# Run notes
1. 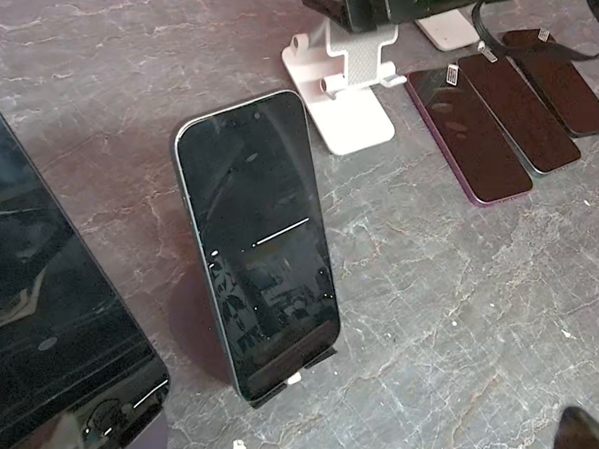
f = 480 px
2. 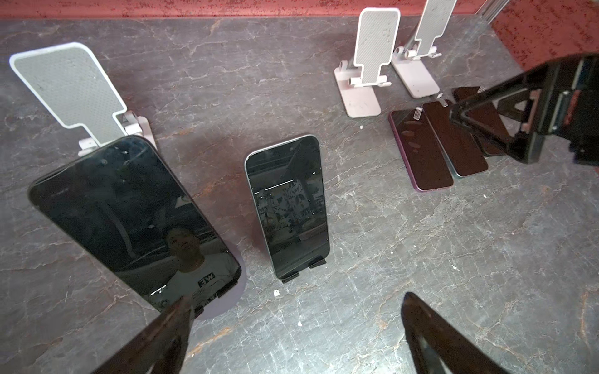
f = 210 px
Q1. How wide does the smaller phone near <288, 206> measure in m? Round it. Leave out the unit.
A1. 0.07

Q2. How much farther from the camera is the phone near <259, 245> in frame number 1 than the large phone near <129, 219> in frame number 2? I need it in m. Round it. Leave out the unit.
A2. 0.09

